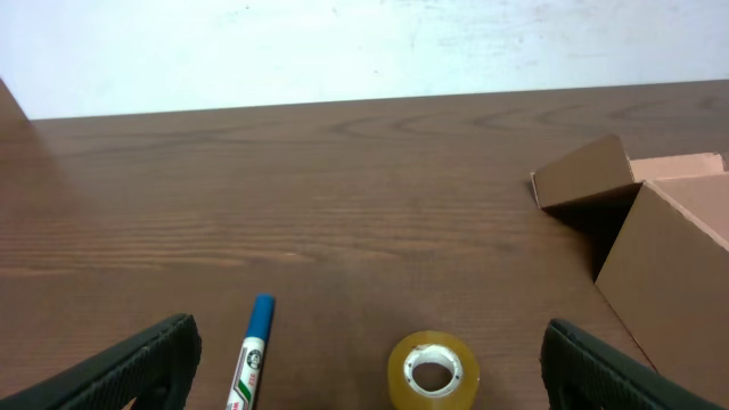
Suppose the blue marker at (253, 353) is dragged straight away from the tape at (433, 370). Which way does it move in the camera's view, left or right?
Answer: left
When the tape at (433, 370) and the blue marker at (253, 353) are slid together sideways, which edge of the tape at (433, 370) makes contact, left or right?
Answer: left
